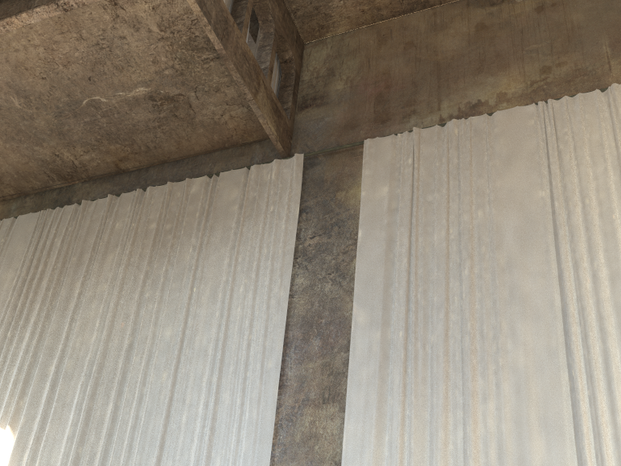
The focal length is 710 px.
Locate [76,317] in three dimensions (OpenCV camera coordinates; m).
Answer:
(-3.69, 1.33, 11.00)

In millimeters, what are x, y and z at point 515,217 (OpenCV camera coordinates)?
(2574, -184, 8996)

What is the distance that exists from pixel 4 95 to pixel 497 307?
847 centimetres

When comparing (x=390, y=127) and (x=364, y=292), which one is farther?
(x=390, y=127)

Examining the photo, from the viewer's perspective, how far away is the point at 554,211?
29.2 ft

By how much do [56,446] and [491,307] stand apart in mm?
6189

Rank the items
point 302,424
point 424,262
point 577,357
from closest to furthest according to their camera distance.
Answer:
1. point 577,357
2. point 302,424
3. point 424,262

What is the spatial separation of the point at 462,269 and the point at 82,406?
563 centimetres

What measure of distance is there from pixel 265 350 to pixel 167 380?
58.4 inches

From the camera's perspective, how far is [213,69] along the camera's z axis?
10.9 m

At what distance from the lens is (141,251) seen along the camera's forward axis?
444 inches

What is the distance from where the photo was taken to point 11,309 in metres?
11.6

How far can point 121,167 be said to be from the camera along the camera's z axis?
12841 mm

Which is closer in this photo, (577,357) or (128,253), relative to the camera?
(577,357)

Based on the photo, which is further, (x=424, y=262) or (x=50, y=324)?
(x=50, y=324)

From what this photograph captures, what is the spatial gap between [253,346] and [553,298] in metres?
3.83

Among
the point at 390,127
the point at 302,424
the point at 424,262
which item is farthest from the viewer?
the point at 390,127

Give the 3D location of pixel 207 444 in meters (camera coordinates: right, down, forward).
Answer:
(-1.30, 2.66, 8.67)

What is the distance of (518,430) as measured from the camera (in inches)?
290

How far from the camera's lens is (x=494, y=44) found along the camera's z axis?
11.2 metres

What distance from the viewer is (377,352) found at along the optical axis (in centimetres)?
856

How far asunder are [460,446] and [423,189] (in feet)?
12.1

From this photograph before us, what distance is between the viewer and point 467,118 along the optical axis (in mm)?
10302
